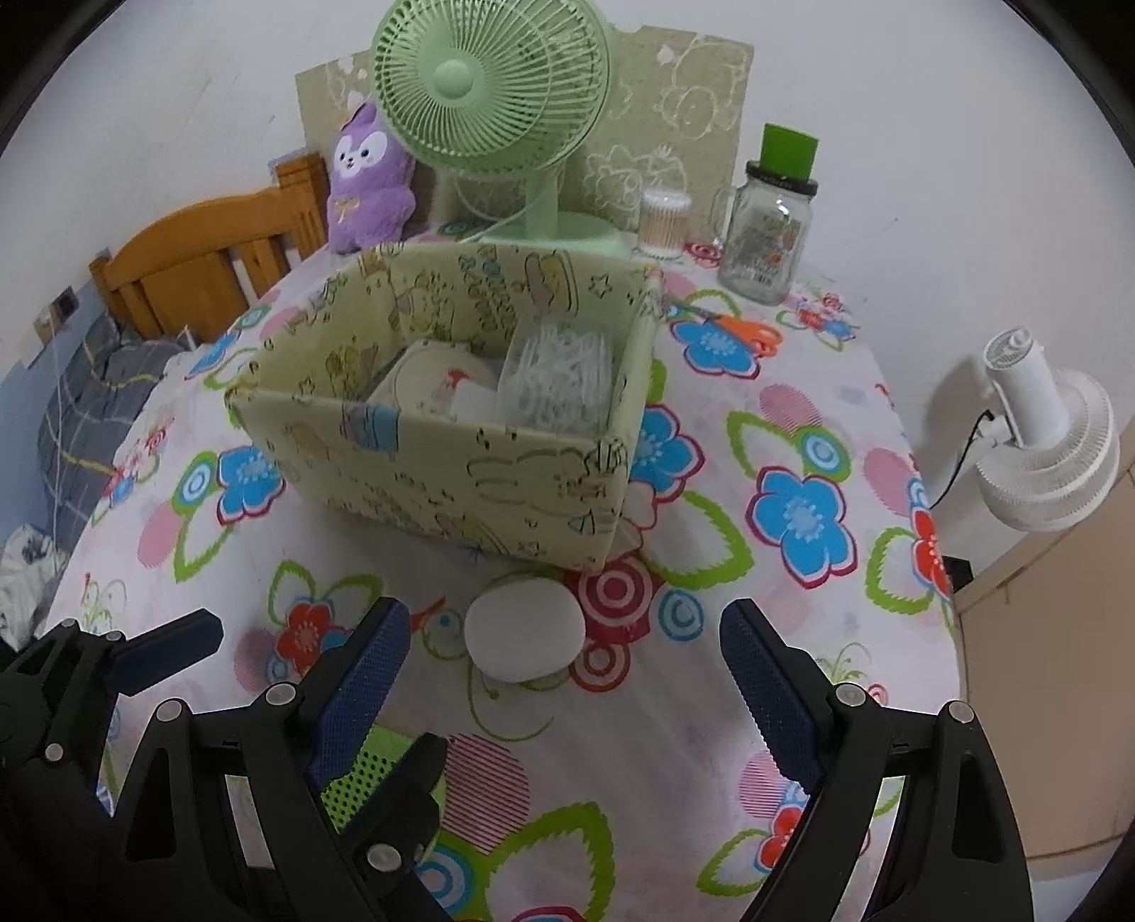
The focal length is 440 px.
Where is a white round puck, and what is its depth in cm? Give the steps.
Position in the image: (526, 632)
Opposite edges: (466, 646), (581, 608)
Apparent size = sqrt((581 - 466)^2 + (646 - 608)^2) = 121 px
True size: about 5.6 cm
Distance from the camera = focal length * true size / apparent size = 440 * 5.6 / 121 = 20.4 cm
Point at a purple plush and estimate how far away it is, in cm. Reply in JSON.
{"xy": [369, 178], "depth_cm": 39.2}
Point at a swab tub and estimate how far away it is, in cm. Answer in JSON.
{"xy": [664, 220], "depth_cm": 40.7}
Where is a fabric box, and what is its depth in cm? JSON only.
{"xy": [426, 483], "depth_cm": 17.9}
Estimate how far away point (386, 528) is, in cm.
23.9
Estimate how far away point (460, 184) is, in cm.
47.9
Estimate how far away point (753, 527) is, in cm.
24.1
